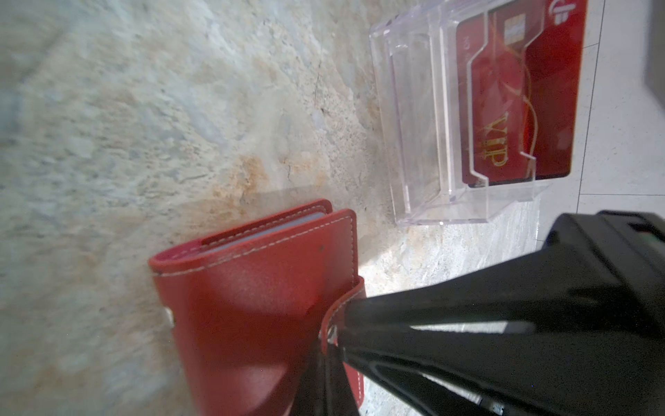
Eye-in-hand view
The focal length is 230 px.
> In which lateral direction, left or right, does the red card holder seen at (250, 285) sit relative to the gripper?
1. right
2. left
2
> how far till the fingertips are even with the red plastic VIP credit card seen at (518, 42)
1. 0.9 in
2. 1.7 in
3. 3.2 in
3
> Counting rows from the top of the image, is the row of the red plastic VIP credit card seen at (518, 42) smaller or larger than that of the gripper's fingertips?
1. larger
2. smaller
2
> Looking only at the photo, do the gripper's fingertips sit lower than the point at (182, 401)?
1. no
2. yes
1
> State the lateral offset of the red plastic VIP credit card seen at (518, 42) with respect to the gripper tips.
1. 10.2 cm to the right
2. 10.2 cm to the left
1
